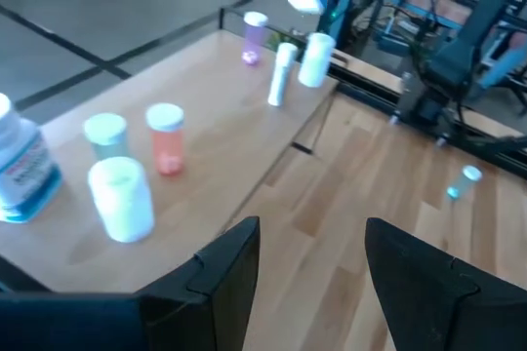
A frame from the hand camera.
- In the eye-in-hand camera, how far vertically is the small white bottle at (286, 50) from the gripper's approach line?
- up by 69 mm
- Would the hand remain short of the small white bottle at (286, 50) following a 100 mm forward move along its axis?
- yep
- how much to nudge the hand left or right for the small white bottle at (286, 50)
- left by 15 mm
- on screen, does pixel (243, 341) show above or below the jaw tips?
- below
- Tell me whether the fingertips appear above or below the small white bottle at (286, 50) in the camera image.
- below
